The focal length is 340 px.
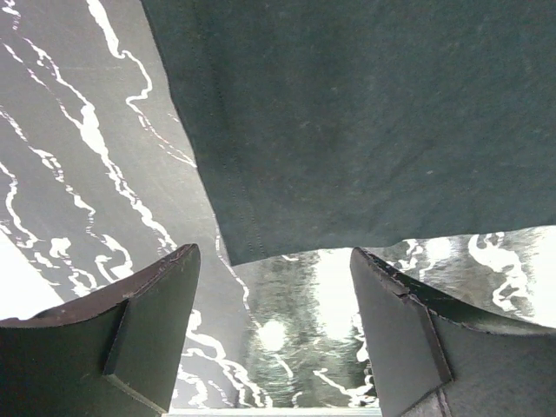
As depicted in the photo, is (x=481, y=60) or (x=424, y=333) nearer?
(x=424, y=333)

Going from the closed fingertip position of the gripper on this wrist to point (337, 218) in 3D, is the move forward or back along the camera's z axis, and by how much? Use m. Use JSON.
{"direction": "forward", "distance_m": 0.046}

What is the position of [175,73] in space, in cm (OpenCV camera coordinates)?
(-4.9, -6.5, 15.9)

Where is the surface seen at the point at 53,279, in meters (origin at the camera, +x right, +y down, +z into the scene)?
(-0.174, 0.052, 0.259)

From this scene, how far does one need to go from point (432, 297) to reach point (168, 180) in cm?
15.3

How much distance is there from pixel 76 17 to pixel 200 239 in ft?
0.43

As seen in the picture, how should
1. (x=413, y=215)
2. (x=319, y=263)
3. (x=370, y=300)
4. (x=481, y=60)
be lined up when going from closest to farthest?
(x=370, y=300)
(x=481, y=60)
(x=413, y=215)
(x=319, y=263)

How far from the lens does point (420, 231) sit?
0.636 feet

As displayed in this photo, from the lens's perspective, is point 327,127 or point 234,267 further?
point 234,267

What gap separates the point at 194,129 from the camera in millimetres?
174

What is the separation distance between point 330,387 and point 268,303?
0.12 meters

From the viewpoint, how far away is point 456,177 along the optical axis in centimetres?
17.2

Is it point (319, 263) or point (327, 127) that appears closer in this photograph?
point (327, 127)

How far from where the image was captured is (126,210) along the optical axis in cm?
21.1

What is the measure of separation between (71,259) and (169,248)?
0.263ft

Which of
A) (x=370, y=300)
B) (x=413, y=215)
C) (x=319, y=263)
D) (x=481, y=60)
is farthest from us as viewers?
(x=319, y=263)

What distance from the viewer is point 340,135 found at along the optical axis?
0.17 metres

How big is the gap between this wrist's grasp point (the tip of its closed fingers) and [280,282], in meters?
0.09

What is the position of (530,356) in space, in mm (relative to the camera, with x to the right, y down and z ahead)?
(35, 20, 47)

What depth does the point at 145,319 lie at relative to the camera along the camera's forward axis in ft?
0.30

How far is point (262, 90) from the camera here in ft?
0.52

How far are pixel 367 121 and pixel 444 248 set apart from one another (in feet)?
0.31

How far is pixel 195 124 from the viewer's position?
0.567 feet

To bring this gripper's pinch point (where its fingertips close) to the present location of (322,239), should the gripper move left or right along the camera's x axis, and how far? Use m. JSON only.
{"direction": "right", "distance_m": 0.028}

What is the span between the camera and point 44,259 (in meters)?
0.25

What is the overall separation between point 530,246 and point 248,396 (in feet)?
0.89

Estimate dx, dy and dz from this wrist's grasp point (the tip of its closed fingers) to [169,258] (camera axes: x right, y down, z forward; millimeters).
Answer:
(-38, -2, -26)
